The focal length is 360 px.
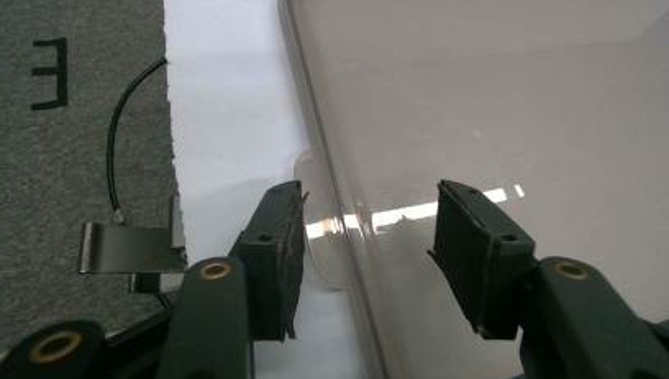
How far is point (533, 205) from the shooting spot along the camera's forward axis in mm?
122

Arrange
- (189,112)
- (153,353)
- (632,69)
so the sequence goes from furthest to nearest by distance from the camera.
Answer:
(632,69) > (189,112) > (153,353)

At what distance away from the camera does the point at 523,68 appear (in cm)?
15.8

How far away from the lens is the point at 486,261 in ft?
0.23

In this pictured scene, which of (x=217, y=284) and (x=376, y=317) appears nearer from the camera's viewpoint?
(x=217, y=284)

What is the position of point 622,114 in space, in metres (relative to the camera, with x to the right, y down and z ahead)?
(0.128, -0.034, 0.156)

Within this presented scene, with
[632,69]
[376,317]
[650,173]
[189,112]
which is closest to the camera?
[376,317]

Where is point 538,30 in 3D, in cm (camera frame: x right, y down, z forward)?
(9.8, -7.6, 17.0)

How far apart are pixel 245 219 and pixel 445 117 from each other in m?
0.09

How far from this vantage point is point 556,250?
0.12 meters

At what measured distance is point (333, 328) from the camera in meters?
0.11

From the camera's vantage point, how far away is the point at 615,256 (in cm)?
12.4

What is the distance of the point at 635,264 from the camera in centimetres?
12.2

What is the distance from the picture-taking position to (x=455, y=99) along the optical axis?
14.6cm

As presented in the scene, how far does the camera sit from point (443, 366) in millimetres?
90

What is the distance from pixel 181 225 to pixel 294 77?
69 mm

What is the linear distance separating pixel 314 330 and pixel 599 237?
110 mm

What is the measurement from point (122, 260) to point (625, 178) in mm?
210

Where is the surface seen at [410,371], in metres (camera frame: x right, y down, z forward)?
(0.019, 0.046, 0.089)

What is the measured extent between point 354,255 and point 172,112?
0.08 m

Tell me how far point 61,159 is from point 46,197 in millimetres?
85

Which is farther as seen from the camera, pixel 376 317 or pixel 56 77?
pixel 56 77
